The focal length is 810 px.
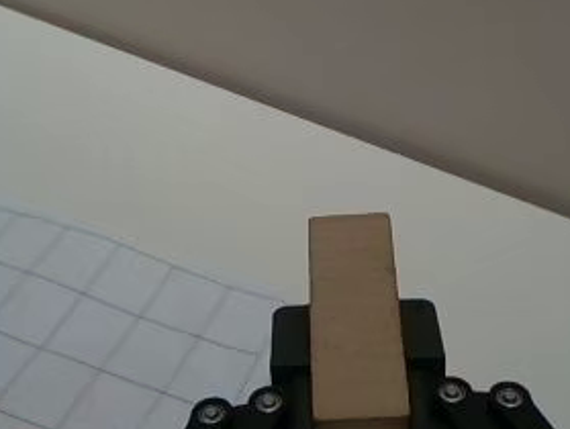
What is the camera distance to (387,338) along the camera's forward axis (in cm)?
15.7

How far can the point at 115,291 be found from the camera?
34.0 cm

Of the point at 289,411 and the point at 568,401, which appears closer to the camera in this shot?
the point at 289,411

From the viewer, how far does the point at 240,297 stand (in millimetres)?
341

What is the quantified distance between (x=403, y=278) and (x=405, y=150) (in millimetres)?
87

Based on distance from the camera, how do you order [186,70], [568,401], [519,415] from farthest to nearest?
[186,70], [568,401], [519,415]

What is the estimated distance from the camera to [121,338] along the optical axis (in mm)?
328

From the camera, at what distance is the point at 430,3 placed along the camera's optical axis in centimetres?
35.4

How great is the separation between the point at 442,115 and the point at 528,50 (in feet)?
0.188

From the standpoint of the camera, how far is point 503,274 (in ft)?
1.150

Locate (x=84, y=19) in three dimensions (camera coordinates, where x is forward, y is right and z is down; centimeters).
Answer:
(45.9, -11.5, -11.2)

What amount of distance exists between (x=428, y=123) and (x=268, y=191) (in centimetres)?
8.7

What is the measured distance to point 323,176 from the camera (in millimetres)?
383

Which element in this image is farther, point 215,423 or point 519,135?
point 519,135

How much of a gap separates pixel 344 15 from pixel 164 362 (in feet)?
0.587

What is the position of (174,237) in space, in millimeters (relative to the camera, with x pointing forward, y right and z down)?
(358, -48, 10)

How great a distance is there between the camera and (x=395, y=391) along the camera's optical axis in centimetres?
15.2

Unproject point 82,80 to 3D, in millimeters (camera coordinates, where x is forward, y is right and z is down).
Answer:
(417, -104, -70)

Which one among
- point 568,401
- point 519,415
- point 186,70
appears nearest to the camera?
point 519,415

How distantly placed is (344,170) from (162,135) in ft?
0.297

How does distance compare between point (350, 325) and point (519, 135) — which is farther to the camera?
point (519, 135)

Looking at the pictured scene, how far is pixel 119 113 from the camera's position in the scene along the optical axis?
15.92 inches
